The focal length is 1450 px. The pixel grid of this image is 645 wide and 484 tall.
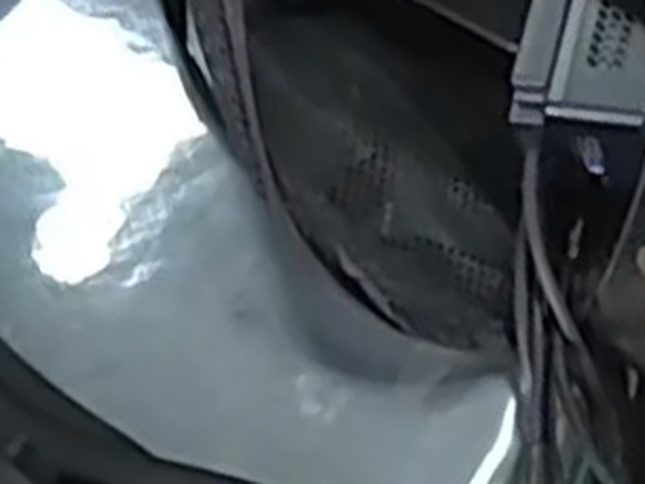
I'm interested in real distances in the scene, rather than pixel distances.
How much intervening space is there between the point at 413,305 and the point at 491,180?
5.7 centimetres

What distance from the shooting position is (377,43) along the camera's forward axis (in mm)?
567

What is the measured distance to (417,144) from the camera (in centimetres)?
53.2

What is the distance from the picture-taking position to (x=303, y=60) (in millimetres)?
552

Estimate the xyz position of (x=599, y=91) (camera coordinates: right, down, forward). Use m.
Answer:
(0.093, -0.050, 0.479)

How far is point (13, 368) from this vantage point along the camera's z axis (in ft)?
1.718

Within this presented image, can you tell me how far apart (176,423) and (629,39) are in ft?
0.673

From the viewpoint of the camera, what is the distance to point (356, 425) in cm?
51.1

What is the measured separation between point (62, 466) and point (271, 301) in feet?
0.330

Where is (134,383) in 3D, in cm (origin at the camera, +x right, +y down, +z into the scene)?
(-6.6, 5.0, 52.3)

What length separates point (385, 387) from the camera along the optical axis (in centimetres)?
51.8

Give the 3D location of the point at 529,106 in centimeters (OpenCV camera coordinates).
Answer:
(7.1, -4.6, 48.9)

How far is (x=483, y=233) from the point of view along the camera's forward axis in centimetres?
51.8

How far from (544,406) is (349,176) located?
0.108 meters

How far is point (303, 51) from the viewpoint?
0.555 metres

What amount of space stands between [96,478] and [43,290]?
3.44 inches

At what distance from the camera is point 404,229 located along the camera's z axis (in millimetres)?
520
